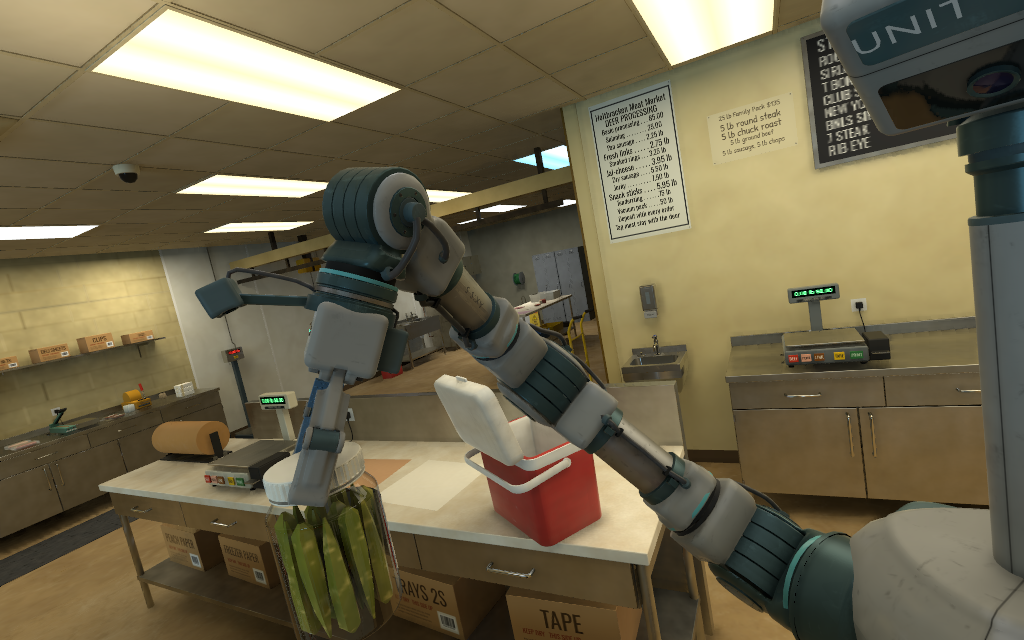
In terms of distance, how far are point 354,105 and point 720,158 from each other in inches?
91.55

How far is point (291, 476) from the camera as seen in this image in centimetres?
35.2

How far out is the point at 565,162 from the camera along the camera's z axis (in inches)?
225.44

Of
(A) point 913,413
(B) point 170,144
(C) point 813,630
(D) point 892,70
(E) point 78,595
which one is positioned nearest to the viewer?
(D) point 892,70

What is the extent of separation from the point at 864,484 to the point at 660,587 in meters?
1.307

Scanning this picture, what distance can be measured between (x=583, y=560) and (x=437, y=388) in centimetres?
70.4

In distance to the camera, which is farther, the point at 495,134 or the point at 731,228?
the point at 495,134

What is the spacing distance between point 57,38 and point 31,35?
6.5 cm

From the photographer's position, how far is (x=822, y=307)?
3.052 m

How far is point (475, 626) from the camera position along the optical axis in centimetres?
205.8

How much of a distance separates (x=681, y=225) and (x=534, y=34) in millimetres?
1658

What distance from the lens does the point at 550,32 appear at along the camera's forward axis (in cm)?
231.4

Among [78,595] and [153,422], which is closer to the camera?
[78,595]

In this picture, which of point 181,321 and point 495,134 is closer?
point 495,134

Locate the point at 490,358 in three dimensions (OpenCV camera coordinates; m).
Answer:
(-0.024, 0.043, 0.538)

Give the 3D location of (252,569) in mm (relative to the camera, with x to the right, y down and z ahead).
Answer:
(-1470, 1413, 2695)

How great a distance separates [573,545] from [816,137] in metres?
2.824

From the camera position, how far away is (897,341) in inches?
108.20

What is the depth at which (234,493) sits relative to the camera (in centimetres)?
238.3

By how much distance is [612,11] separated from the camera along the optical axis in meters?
2.223

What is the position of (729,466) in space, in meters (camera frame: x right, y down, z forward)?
(1.581, 1.065, 3.459)

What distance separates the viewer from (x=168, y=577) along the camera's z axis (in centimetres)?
297.5

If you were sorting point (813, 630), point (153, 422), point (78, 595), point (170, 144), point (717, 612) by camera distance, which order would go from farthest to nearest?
point (153, 422) > point (78, 595) > point (170, 144) > point (717, 612) > point (813, 630)
